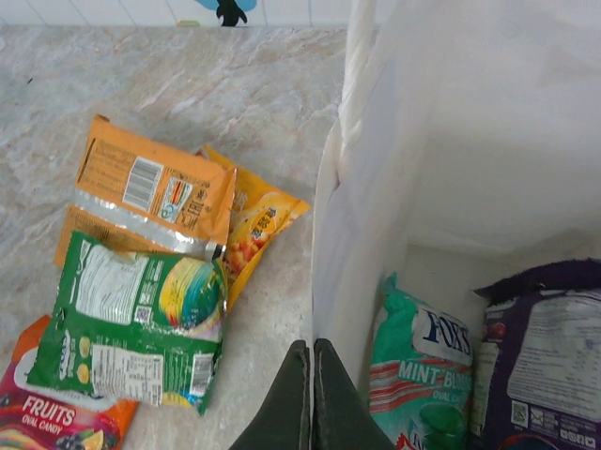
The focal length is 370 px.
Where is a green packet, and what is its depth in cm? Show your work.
Location: (132, 333)
Edge pixels: (118, 396), (147, 254)
Size in the image = sqrt((147 - 118)^2 + (396 - 254)^2) = 145 px
Real size ≈ 11.9 cm
Distance from the camera = focal length * real size / size in the image = 370 * 11.9 / 145 = 30.4 cm
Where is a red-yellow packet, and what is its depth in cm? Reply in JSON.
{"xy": [264, 210], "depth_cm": 33.5}
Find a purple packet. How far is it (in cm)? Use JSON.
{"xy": [537, 386], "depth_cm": 18.4}
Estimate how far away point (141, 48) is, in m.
0.483
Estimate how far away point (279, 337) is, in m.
0.323
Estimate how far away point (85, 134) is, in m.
0.443
